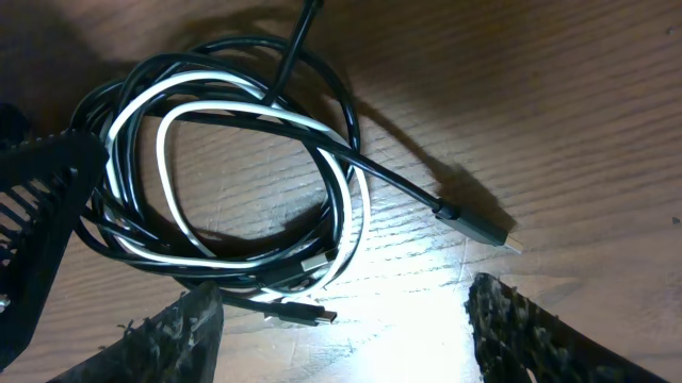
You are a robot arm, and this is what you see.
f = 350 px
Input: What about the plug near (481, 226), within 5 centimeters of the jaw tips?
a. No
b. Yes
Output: a
